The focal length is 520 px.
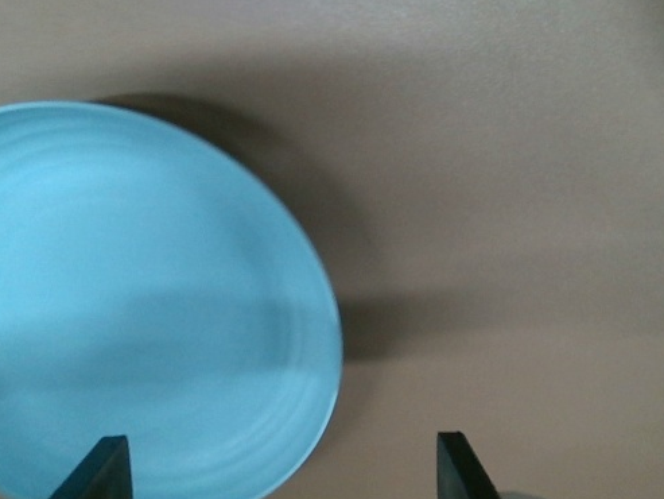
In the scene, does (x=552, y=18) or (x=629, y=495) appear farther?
(x=629, y=495)

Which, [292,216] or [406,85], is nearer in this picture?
[406,85]

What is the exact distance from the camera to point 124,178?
0.21 meters

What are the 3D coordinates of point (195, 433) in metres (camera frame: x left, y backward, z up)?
(0.066, -0.250, -0.089)

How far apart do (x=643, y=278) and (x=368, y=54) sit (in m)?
0.15

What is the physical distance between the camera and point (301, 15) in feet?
0.61

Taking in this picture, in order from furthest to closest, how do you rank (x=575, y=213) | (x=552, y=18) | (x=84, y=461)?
1. (x=575, y=213)
2. (x=552, y=18)
3. (x=84, y=461)

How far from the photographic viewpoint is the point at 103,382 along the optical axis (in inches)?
9.61

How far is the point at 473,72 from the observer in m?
0.19

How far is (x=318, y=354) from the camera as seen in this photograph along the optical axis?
0.23 metres

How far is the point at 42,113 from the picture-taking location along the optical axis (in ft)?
0.63

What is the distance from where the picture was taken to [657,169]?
0.670 feet

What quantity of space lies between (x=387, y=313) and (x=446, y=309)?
0.03 m

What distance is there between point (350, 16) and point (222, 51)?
0.159ft

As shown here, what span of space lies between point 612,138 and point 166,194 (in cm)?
17.6

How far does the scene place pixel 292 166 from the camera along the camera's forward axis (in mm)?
208

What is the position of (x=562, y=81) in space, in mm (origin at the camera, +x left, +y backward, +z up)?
(-85, -193, 62)

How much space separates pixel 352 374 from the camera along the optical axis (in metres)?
0.24

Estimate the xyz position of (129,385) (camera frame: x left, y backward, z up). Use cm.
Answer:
(9.6, -24.4, -6.4)

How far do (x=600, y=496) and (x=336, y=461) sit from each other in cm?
13.5

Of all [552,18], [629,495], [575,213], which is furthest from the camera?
[629,495]

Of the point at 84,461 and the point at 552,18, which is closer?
the point at 84,461

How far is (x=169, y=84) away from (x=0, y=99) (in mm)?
67
